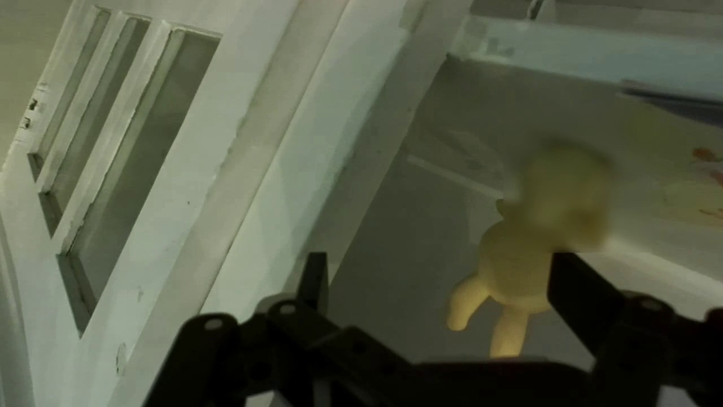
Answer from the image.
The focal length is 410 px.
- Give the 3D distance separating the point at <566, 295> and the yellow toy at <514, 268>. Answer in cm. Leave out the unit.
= 7.7
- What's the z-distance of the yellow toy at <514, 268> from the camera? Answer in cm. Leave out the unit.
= 22.5
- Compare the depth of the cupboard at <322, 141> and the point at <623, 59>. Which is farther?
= cupboard at <322, 141>
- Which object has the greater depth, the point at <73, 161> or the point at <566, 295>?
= point at <73, 161>
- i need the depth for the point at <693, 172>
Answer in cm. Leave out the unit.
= 16.7
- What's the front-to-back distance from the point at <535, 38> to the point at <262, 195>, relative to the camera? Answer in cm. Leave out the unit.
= 4.1
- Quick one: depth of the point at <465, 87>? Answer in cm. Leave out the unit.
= 20.9
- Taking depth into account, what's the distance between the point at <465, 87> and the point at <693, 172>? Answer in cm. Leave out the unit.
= 10.2
